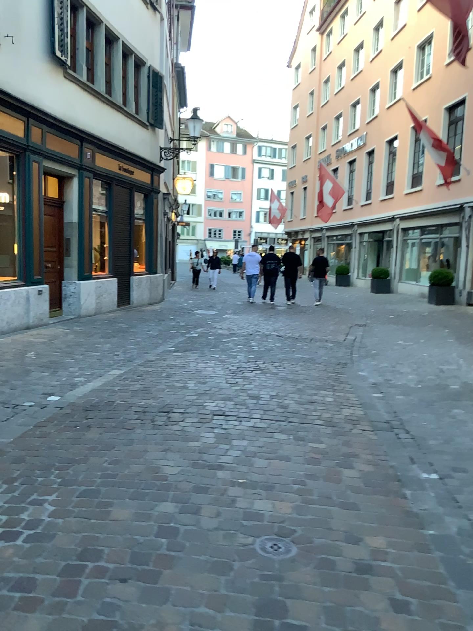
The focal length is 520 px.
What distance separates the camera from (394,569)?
2215 millimetres

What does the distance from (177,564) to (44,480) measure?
1.13 m

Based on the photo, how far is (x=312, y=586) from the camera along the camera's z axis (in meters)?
2.04

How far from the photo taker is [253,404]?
4508mm

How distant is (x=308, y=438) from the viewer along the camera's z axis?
3.71 meters

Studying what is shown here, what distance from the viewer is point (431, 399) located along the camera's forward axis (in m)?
4.92

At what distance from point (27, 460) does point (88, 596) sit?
148 cm

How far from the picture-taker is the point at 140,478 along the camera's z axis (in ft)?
9.64

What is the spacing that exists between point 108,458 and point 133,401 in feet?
4.09

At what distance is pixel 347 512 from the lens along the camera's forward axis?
2678mm

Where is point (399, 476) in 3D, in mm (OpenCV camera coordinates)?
(993, 1015, 3178)

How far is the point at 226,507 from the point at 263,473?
488 millimetres

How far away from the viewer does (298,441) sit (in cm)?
365

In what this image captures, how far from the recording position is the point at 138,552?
7.25 feet

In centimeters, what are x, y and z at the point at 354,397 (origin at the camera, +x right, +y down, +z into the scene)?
(111, 82, 489)

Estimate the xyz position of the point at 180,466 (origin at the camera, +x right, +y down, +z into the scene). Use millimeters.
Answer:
(-333, 941, 3131)

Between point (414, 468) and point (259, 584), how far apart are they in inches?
64.7
